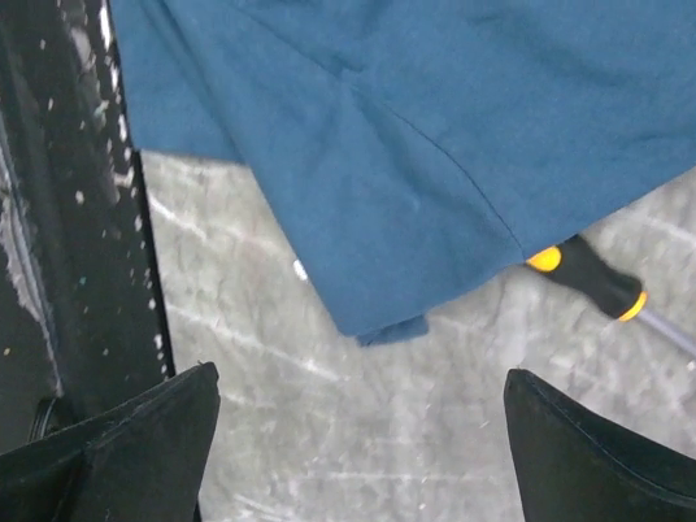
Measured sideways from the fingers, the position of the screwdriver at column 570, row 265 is 3.3 inches to the right.
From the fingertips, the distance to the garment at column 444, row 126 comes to 4.2 inches.
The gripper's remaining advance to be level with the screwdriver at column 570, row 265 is 3.3 inches.
